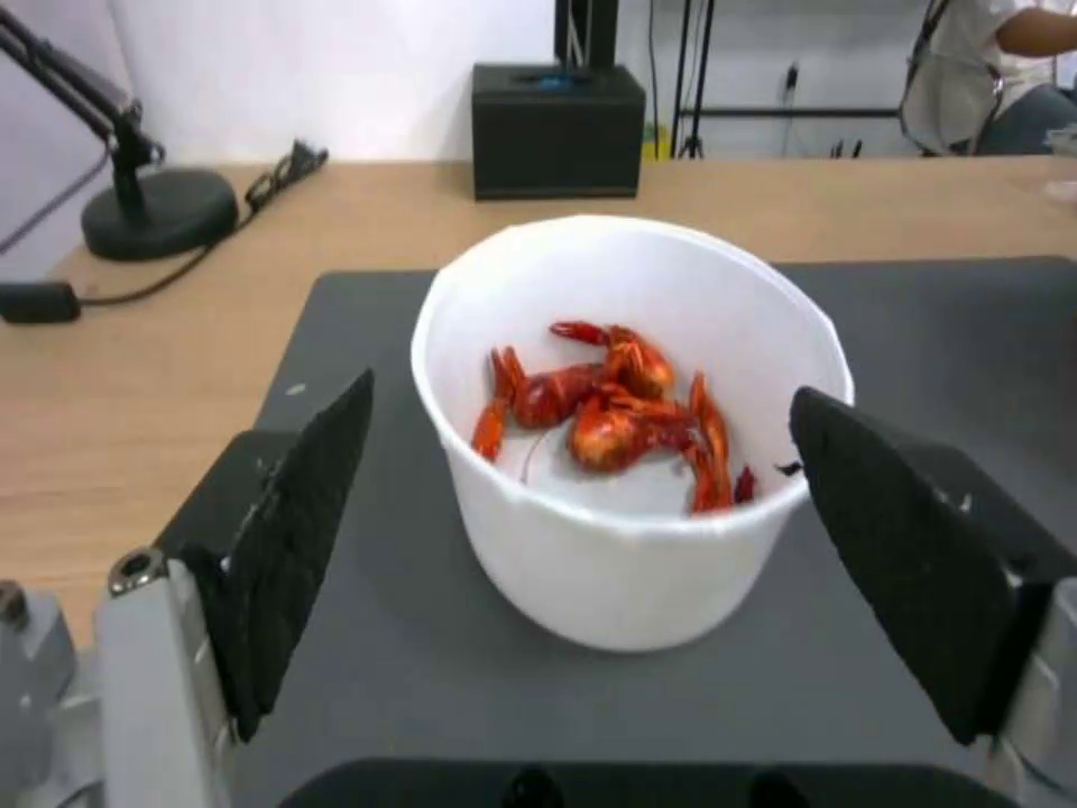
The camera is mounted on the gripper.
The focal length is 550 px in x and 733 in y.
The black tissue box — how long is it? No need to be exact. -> 196 mm
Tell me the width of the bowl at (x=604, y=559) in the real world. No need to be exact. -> 199 mm
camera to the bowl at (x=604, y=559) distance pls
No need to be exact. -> 240 mm
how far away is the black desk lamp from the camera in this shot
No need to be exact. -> 559 mm
